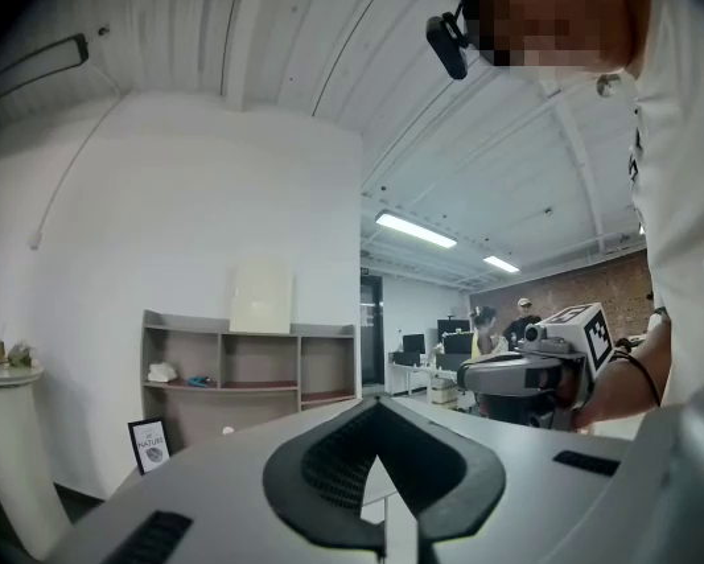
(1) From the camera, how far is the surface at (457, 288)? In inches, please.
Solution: 200.9 in
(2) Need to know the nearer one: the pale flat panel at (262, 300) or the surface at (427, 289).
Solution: the pale flat panel at (262, 300)
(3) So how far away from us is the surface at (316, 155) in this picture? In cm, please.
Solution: 124.3 cm
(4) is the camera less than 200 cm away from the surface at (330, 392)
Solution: yes
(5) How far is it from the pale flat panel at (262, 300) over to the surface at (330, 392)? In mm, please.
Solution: 533 mm
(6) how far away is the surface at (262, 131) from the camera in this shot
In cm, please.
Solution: 111.8 cm
